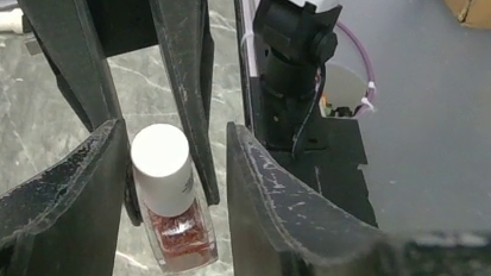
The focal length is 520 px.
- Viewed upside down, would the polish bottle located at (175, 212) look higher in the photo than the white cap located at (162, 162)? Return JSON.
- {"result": "yes"}
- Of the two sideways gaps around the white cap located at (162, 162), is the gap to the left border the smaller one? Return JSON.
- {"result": "yes"}
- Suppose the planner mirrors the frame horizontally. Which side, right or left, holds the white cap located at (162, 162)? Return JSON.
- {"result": "right"}
